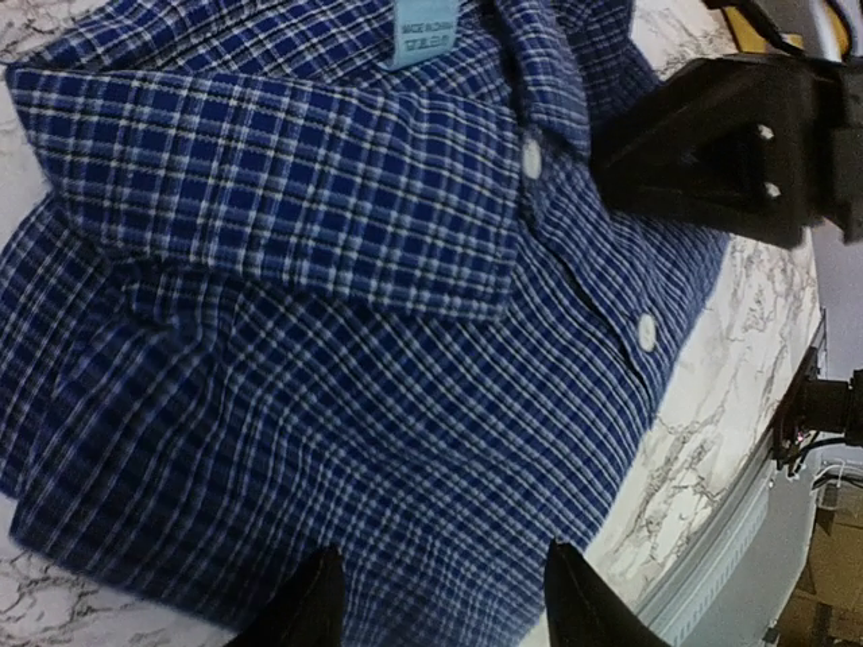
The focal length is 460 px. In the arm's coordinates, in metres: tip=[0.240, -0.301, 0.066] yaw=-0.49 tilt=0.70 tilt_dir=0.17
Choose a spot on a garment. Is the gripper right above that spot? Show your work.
Garment: at (274, 403)
Spot straight below the gripper: (389, 526)
Offset right in the image ≈ -0.028 m
Offset up in the image ≈ 0.037 m
Image right, in the arm's axes = (cos(yaw), sin(yaw)) = (cos(-0.49), sin(-0.49)) = (0.882, -0.471)
Image up, in the arm's axes = (-sin(yaw), cos(yaw)) = (0.471, 0.882)
Move = offset right × image right + offset up × image up = -0.028 × (0.882, -0.471) + 0.037 × (0.471, 0.882) = (-0.007, 0.046) m
Goal = tip + move = (0.240, -0.301) + (-0.007, 0.046) = (0.233, -0.255) m
Length of the move = √((-0.007)² + 0.046²) = 0.047 m
Lined up (within 0.02 m)? 0.047 ≥ 0.02, so no
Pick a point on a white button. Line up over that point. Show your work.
White button: at (531, 154)
Spot straight below the gripper: (389, 526)
Offset right in the image ≈ 0.038 m
Offset up in the image ≈ 0.102 m
Image right, in the arm's axes = (cos(yaw), sin(yaw)) = (cos(-0.49), sin(-0.49)) = (0.882, -0.471)
Image up, in the arm's axes = (-sin(yaw), cos(yaw)) = (0.471, 0.882)
Move = offset right × image right + offset up × image up = 0.038 × (0.882, -0.471) + 0.102 × (0.471, 0.882) = (0.082, 0.072) m
Goal = tip + move = (0.240, -0.301) + (0.082, 0.072) = (0.322, -0.229) m
Length of the move = √(0.082² + 0.072²) = 0.109 m
Already lined up (within 0.02 m)? 0.109 ≥ 0.02, so no
